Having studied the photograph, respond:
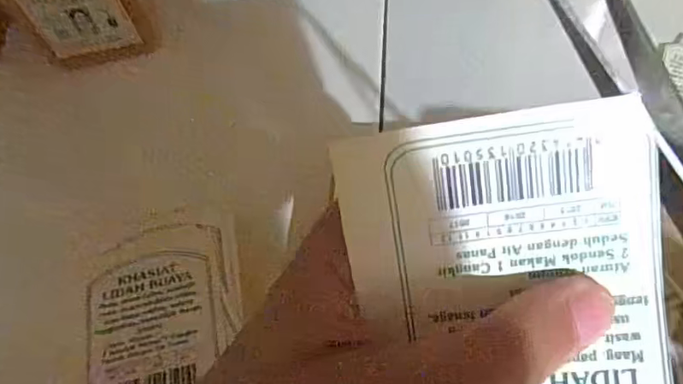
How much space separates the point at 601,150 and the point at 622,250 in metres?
0.022

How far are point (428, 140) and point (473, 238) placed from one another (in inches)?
0.91

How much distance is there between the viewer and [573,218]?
0.106 metres

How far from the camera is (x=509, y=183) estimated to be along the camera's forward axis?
107 mm

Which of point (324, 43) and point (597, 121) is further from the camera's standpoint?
point (324, 43)

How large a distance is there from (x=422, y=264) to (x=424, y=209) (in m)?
0.012

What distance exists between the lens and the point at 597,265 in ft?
0.349

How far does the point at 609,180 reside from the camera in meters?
0.104

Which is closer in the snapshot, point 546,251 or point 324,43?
point 546,251

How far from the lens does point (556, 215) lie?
0.349 feet

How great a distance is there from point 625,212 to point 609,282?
0.050ft

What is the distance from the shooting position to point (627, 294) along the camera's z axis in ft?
0.345

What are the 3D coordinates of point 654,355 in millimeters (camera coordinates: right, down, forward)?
(66, 35, 103)

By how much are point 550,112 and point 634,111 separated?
0.017 m

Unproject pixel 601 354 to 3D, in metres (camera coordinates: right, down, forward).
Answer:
(0.056, 0.035, 0.107)

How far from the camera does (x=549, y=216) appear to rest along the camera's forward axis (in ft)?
0.350

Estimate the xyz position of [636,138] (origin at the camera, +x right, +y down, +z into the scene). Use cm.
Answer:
(5.9, -1.1, 10.1)

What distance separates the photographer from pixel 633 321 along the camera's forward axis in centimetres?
10.5

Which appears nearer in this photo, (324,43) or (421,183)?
(421,183)

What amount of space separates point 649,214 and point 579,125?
0.079 ft

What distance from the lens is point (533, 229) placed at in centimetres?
10.8
